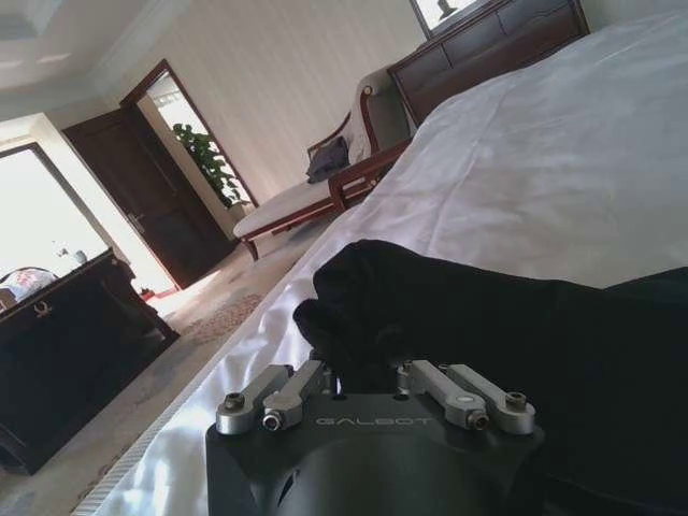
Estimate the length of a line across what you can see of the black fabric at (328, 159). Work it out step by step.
Actual span ≈ 39.6 cm
Edges: (307, 173), (347, 148)
Span in pixels = √((347 - 307)² + (173 - 148)²) = 47 px
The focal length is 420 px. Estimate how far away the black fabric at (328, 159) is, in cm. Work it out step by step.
Depth = focal length × actual span / span in pixels = 420 × 39.6 / 47 = 353.9 cm
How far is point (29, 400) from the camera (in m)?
2.38
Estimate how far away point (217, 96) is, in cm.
408.4
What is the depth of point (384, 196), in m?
0.88
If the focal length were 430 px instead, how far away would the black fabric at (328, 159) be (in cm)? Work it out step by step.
Depth = focal length × actual span / span in pixels = 430 × 39.6 / 47 = 362.3 cm
